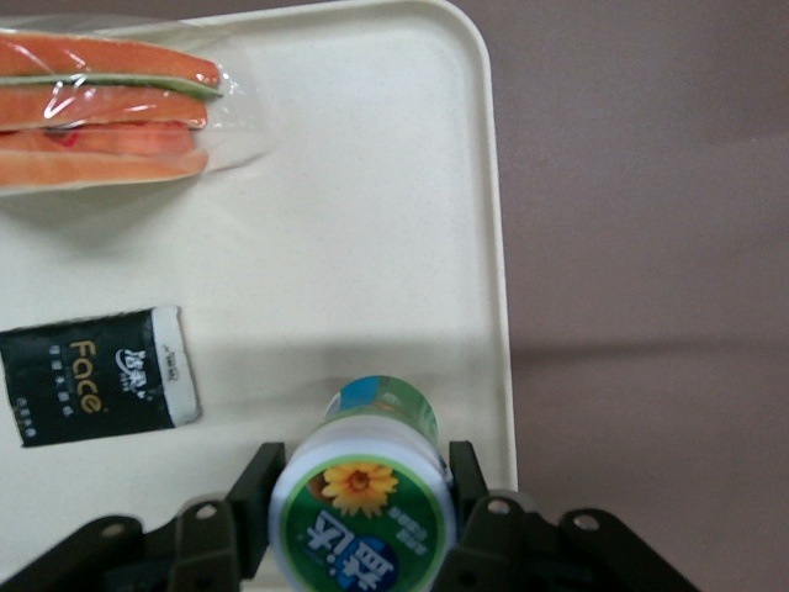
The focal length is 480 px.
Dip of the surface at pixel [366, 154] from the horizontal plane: 1 deg
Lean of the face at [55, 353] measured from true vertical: 85 deg
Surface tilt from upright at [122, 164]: 19 deg
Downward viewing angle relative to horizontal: 84 deg
